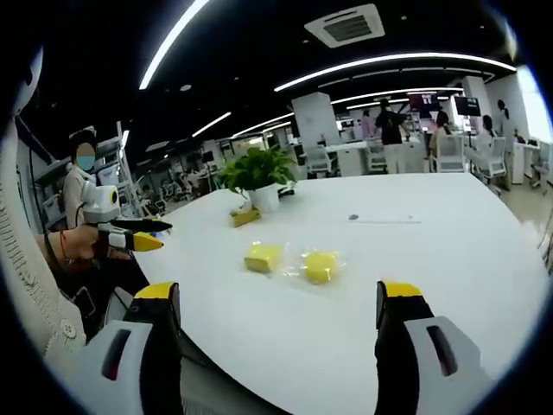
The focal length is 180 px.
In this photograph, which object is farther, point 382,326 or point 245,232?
point 245,232

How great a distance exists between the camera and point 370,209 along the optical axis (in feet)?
2.079

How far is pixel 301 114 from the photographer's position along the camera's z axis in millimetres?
5097

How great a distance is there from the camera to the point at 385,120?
7.263 ft

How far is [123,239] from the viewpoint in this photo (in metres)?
0.208

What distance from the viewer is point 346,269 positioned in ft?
1.275

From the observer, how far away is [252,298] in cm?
37.5

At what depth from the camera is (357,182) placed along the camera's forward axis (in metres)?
0.979

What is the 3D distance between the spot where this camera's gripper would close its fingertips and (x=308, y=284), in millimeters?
286

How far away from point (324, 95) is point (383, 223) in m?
5.632

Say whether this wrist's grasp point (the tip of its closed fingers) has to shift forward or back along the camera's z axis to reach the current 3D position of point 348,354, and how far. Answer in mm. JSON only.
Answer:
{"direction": "forward", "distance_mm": 66}

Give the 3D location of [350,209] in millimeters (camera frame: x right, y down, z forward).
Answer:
(287, 21, 683)

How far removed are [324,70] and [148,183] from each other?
19.033 ft

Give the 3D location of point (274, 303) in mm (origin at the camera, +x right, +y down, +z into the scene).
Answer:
(-7, 211, 347)

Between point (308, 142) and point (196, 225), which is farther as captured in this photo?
point (308, 142)

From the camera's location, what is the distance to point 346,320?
0.260m

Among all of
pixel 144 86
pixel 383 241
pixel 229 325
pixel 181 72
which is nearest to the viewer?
pixel 229 325

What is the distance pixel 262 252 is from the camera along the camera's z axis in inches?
19.13

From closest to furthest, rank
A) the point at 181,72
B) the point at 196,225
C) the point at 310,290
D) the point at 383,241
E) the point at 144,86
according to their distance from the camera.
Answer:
1. the point at 310,290
2. the point at 383,241
3. the point at 196,225
4. the point at 144,86
5. the point at 181,72

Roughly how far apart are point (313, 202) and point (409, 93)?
3077mm

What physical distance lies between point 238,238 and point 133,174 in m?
5.750

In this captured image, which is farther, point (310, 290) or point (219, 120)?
point (219, 120)

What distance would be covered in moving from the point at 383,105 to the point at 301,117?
3.282 m

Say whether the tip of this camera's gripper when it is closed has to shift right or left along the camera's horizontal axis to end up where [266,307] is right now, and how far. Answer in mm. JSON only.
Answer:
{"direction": "left", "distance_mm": 35}

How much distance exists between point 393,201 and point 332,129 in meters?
5.080

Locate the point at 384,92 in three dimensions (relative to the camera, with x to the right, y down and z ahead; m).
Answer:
(3.426, -3.555, 4.290)

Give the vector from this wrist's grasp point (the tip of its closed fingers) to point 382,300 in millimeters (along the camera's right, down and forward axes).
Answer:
(43, -5, -53)
